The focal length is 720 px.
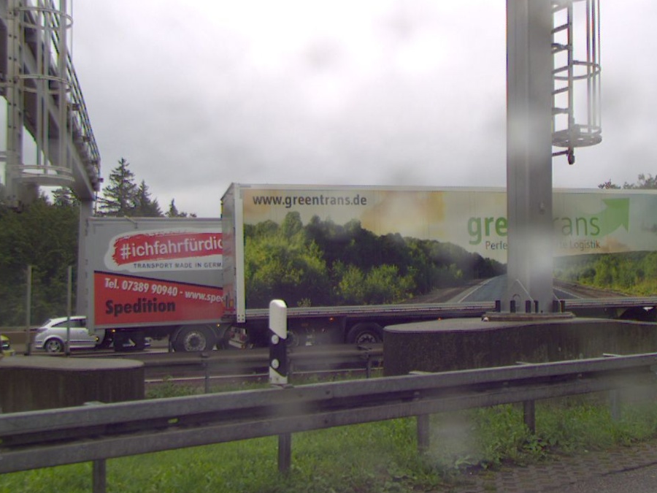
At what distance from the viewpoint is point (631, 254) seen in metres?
18.1

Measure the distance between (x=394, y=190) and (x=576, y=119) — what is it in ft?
23.4

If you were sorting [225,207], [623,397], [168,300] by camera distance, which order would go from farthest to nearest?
[168,300]
[225,207]
[623,397]

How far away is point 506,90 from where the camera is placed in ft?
31.4

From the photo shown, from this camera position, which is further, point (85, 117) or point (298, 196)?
point (85, 117)

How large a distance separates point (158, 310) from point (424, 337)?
42.1 feet

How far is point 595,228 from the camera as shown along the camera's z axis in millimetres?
17924

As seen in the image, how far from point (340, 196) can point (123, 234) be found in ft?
21.8

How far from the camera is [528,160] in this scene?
9.30 metres

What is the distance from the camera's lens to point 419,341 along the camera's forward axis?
315 inches

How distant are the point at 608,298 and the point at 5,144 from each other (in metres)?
14.3

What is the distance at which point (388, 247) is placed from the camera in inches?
651

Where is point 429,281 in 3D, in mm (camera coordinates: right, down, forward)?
(2360, 794, 16759)

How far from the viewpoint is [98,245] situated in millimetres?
19227

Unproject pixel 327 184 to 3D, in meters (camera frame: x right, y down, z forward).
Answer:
(-0.03, -1.35, 16.23)

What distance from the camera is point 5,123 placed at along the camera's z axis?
358 inches

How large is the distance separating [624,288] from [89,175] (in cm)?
2023

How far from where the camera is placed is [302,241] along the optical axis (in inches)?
630

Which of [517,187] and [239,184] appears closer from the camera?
[517,187]

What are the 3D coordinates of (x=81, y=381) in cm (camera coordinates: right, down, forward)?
(-299, 158, 871)

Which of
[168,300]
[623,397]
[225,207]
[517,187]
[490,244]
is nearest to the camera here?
[623,397]

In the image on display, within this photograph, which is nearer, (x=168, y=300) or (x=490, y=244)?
(x=490, y=244)

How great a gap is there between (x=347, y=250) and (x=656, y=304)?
836 centimetres
